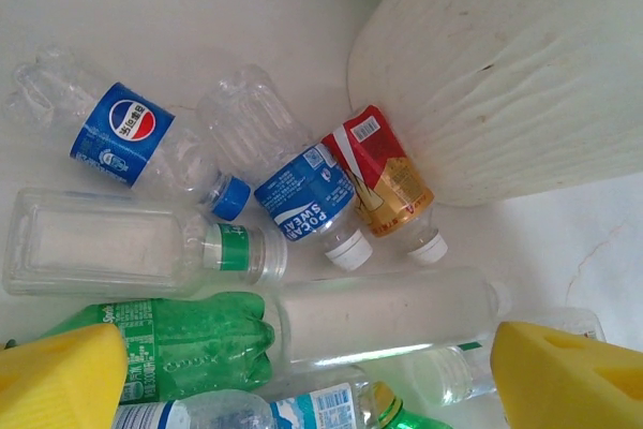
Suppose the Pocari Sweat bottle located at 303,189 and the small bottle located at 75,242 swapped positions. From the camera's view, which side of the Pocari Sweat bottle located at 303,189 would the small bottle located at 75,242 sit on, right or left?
right
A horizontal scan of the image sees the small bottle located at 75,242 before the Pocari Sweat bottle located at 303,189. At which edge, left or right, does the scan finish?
right
